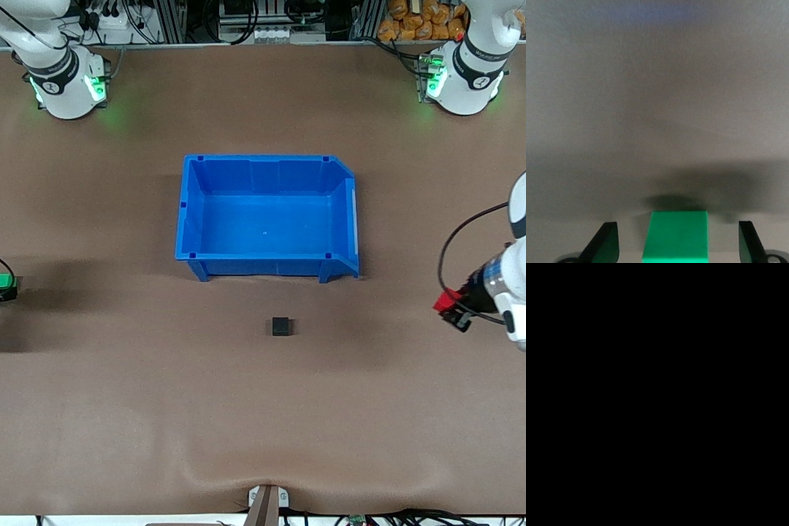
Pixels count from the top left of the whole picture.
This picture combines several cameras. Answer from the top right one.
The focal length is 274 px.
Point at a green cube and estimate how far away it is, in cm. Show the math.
Pixel: (676, 251)
Edge pixels: (643, 253), (708, 253)
Apparent span = 708 - 643 = 65 px
Real span ≈ 3.5 cm
Distance from the camera = focal length * real span / apparent span = 274 * 3.5 / 65 = 14.8 cm
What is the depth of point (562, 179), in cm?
16.2
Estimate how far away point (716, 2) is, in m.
0.11
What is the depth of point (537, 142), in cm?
15.0
